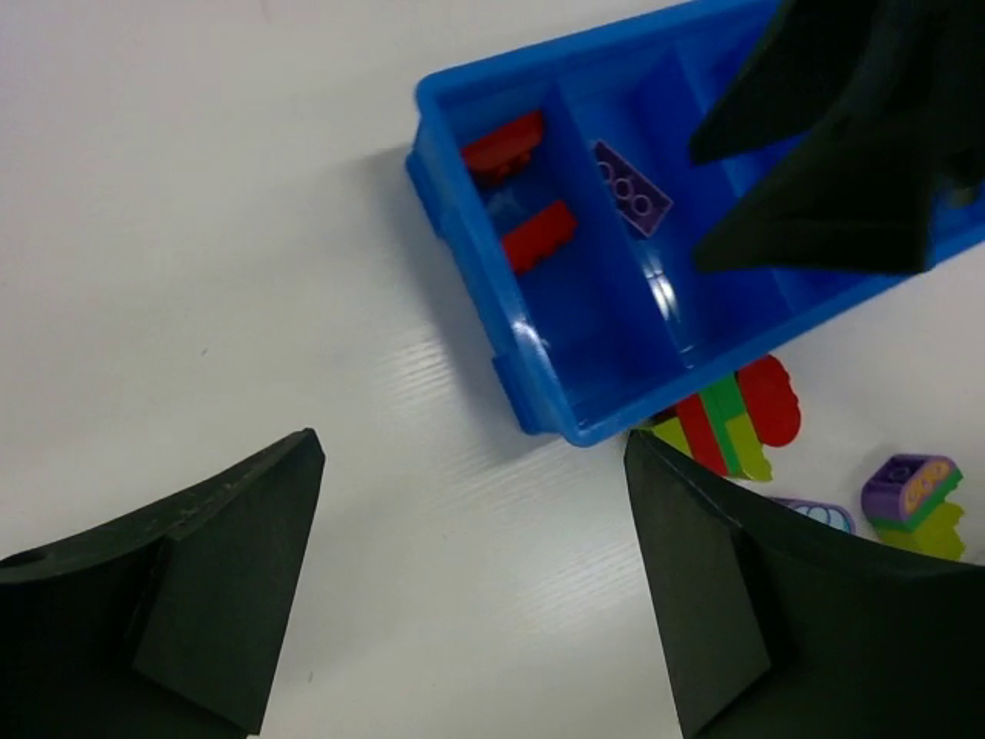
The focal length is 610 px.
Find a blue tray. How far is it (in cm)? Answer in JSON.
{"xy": [610, 331], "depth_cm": 39.1}
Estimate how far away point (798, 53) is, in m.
0.235
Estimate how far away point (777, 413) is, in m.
0.389
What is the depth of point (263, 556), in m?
0.114
